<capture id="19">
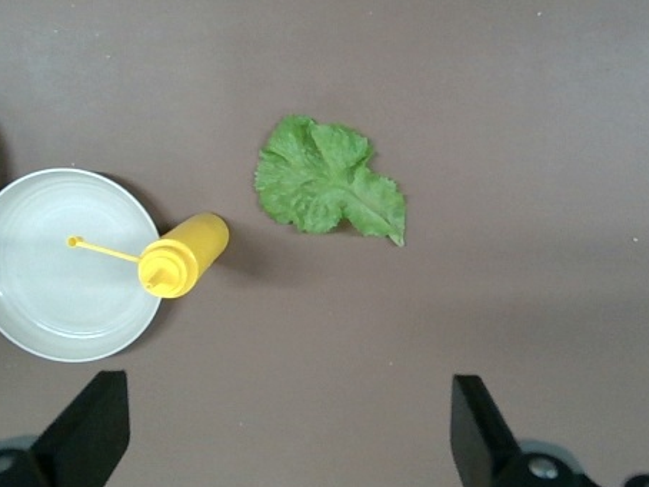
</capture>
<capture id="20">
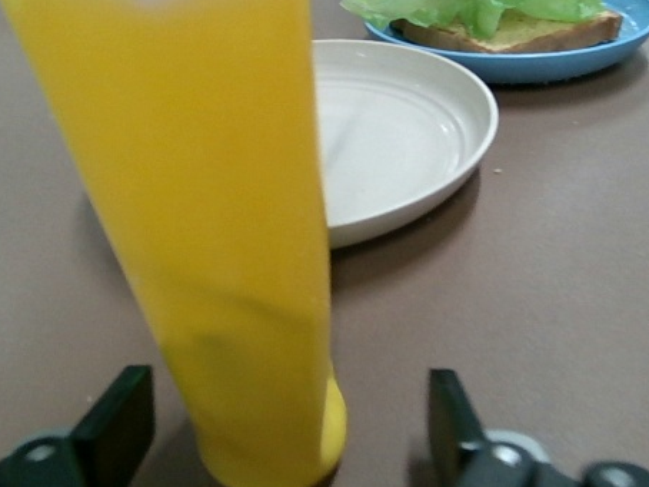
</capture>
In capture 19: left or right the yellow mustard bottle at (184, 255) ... Left.
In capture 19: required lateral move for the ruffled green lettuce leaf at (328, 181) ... Right.
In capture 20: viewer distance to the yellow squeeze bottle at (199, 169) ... 3 inches.
